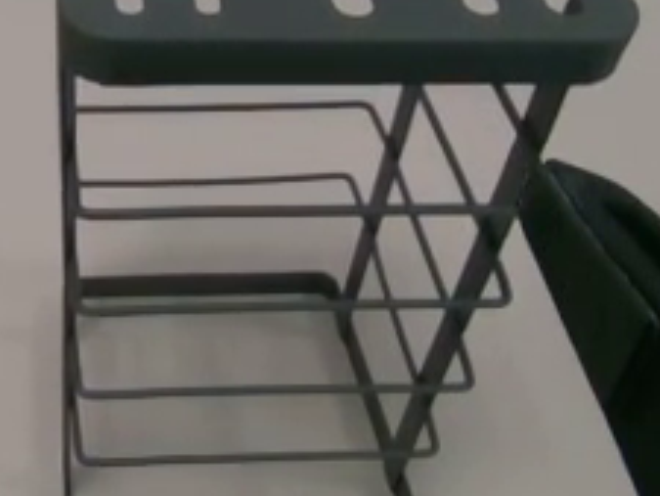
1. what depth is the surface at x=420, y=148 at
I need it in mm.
Its depth is about 502 millimeters.
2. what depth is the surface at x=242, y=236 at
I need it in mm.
Its depth is about 430 millimeters.
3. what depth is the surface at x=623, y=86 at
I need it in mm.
Its depth is about 584 millimeters.
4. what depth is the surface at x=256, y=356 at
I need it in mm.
Its depth is about 376 millimeters.
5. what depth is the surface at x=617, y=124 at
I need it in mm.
Its depth is about 549 millimeters.
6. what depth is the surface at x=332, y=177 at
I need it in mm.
Its depth is about 474 millimeters.
